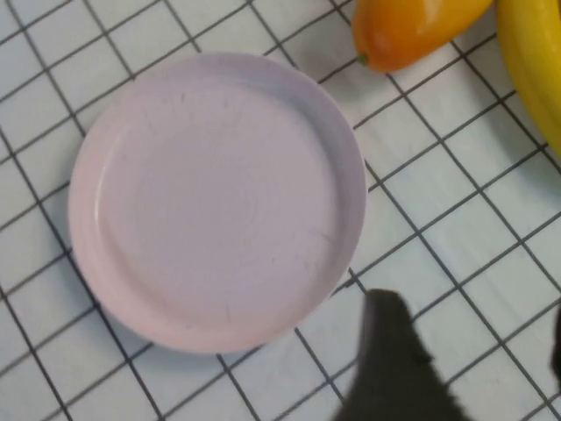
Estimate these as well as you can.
Width-wise, the pink plate comes in at 19 centimeters.
